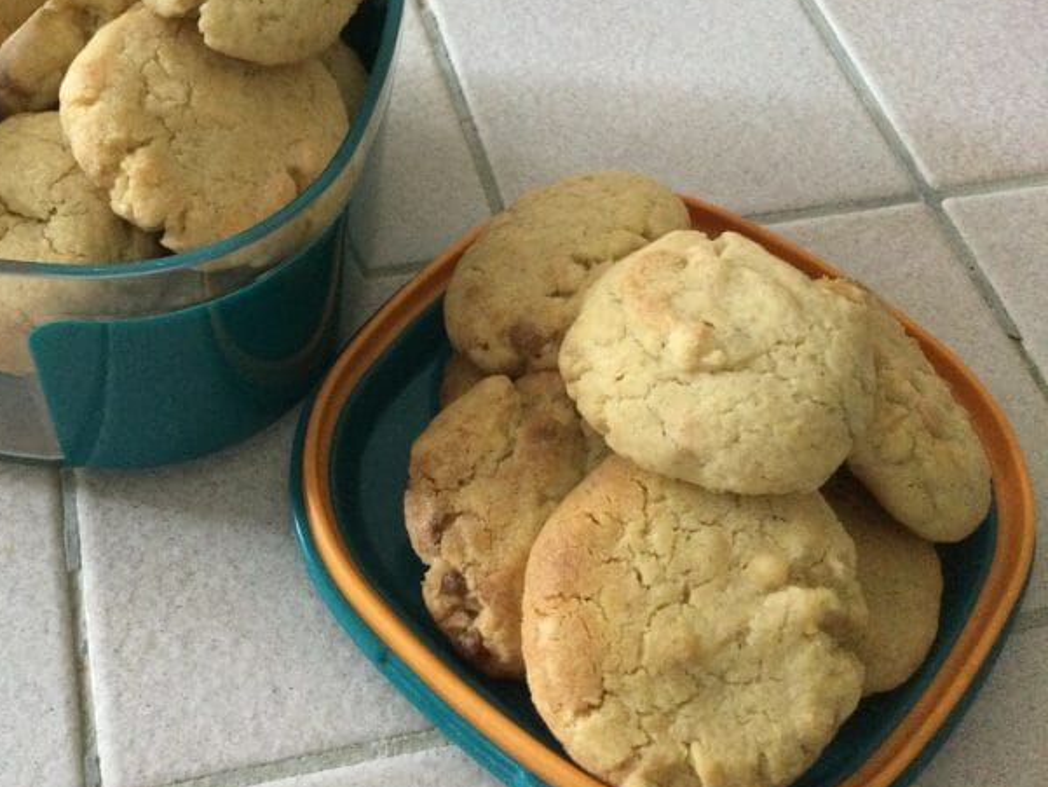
| sensor-to-round cookie @ (693, 637) distance | 41 centimeters. |
| grip width for the round cookie @ (693, 637) | 7 centimeters. |
